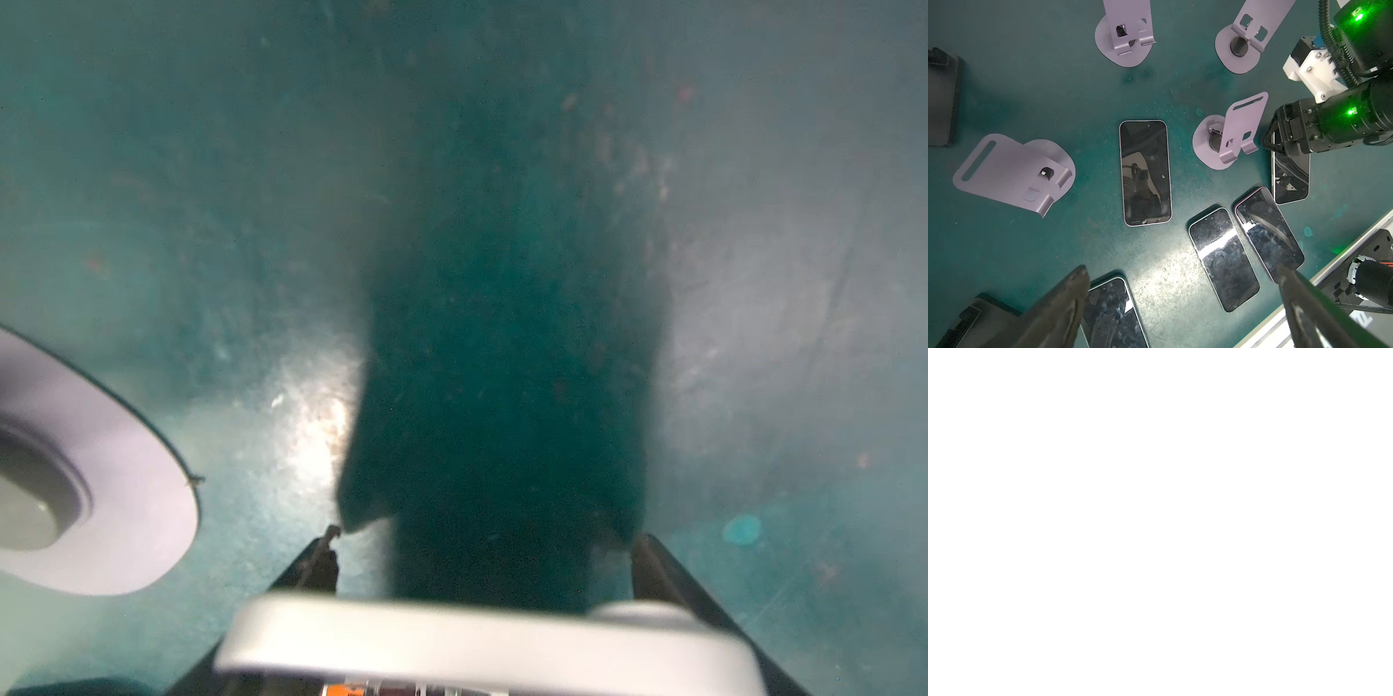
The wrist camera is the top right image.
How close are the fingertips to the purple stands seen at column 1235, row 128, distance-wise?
Distance is 0.191 m.

